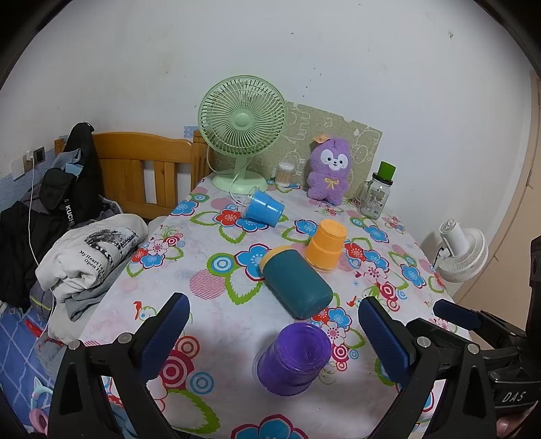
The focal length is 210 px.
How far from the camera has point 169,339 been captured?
0.080 metres

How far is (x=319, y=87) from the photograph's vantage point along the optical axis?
1.770ft

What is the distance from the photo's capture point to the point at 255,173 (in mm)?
685

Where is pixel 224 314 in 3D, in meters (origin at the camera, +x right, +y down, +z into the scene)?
(-0.065, 0.109, 0.265)

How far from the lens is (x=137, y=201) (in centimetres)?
76.4

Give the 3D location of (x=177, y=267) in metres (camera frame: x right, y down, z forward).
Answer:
(-0.155, 0.053, 0.315)

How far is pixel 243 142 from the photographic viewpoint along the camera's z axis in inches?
18.48

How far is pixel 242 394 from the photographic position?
0.584 ft

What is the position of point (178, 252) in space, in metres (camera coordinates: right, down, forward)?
(-0.166, 0.031, 0.343)

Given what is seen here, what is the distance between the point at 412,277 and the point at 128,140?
1034 millimetres

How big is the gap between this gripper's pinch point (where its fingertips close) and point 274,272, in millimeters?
167

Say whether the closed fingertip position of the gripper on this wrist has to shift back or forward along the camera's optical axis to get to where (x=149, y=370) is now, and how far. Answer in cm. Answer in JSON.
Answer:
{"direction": "back", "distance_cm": 7.2}

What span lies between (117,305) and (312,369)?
264 millimetres

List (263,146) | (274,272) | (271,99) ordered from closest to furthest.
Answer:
1. (274,272)
2. (271,99)
3. (263,146)

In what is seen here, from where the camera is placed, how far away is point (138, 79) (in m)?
0.498

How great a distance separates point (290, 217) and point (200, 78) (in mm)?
568

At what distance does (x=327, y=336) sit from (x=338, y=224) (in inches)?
9.33

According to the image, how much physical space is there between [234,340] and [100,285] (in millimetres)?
359

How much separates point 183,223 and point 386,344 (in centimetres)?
42.4

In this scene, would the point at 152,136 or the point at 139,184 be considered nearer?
the point at 152,136

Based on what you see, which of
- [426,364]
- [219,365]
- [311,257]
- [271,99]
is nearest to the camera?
[426,364]

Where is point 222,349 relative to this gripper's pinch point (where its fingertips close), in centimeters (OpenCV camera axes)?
(-6.0, 10.5, 9.2)

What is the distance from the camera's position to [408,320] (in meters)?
0.298

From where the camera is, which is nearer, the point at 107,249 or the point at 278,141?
the point at 107,249

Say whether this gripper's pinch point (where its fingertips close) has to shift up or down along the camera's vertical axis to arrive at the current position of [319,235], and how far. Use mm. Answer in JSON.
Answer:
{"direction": "up", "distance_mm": 34}

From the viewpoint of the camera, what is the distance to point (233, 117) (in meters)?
0.420
